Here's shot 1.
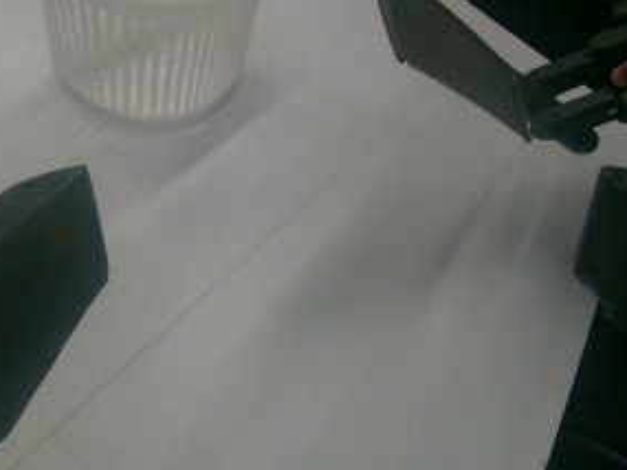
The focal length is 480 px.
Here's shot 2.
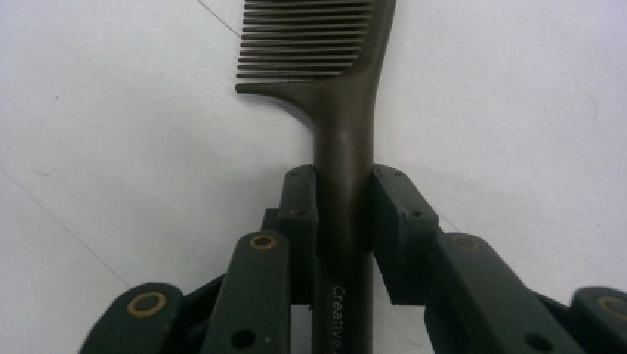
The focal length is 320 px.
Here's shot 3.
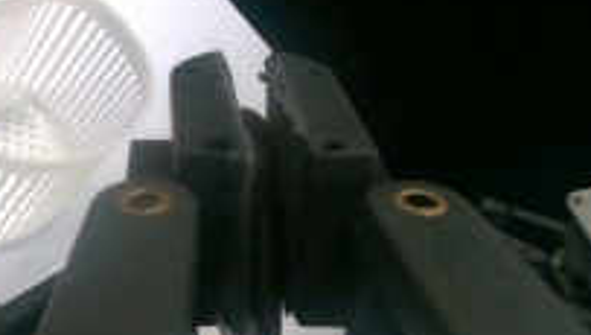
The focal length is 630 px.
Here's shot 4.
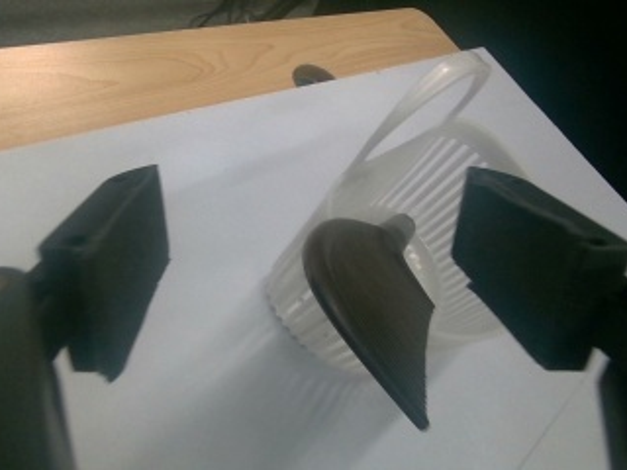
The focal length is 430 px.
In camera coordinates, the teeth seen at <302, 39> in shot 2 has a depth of 0.090 metres.
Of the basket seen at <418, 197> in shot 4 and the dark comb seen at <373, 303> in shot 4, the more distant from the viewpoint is the basket.
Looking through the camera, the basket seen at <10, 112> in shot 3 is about 0.375 metres away.
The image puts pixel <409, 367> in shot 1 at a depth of 0.269 metres.
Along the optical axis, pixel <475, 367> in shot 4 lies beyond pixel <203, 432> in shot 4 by 0.086 metres.
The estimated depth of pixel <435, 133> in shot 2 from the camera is 0.110 metres.
